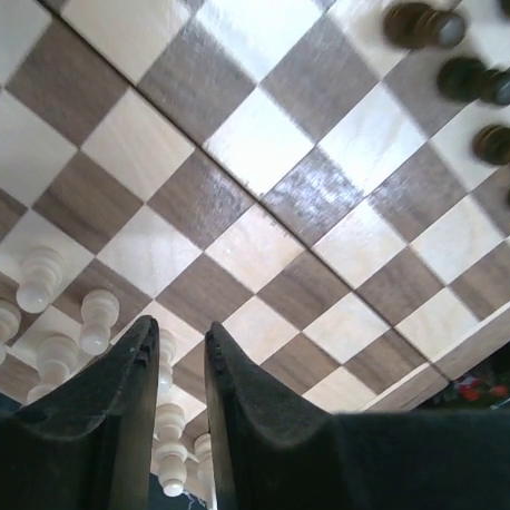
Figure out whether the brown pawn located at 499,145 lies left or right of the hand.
Right.
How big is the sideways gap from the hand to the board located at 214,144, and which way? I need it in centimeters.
Right 1.2 cm.
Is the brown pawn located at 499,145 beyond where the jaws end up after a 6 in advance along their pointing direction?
No.
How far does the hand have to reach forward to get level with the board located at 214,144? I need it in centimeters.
Approx. 6.2 cm.
